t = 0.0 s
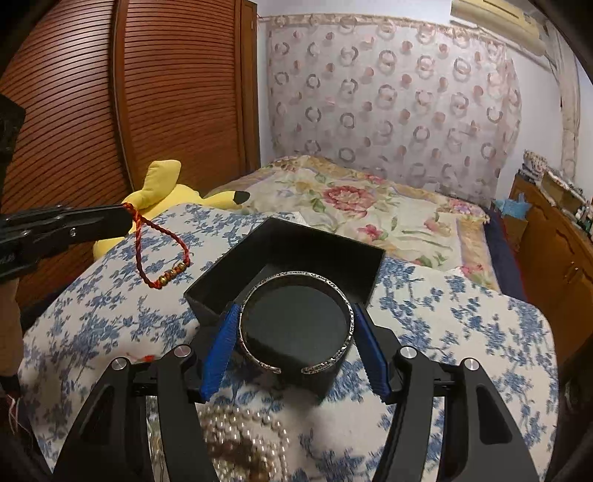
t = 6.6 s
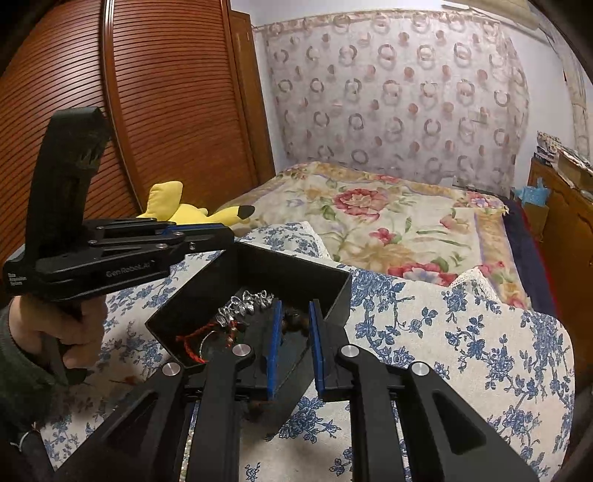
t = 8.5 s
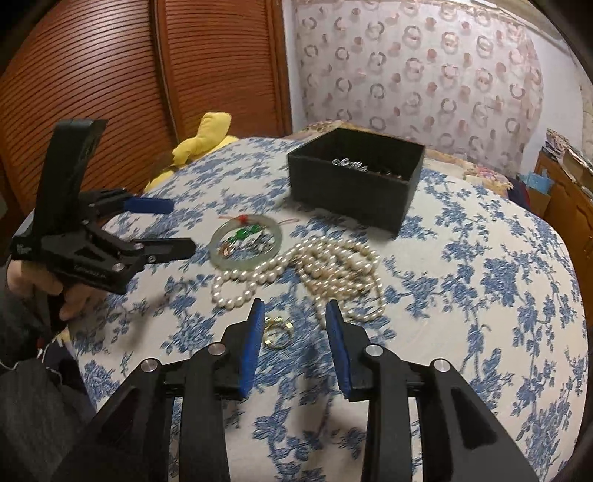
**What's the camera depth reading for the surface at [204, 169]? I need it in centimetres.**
36.7

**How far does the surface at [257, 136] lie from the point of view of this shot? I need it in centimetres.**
117.4

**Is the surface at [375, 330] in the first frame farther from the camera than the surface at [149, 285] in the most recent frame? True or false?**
false

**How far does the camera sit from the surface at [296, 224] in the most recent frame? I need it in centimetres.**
22.9

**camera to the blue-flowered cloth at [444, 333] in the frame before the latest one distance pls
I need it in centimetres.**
16.6

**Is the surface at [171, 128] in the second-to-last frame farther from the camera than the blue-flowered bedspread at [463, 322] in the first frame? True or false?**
true

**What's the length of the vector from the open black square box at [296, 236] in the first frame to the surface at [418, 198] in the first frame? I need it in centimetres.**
109.3

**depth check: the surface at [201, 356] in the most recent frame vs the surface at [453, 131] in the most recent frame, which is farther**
surface at [453, 131] in the most recent frame

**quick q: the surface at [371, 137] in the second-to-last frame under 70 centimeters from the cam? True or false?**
false

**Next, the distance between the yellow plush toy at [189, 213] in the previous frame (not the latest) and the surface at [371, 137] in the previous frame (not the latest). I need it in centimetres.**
164.8

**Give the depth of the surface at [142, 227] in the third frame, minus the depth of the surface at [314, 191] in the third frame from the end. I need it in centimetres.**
-83.9

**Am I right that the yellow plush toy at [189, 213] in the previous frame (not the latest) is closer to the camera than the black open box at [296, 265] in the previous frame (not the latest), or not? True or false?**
false

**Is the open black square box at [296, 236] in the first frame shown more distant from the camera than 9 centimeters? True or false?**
true

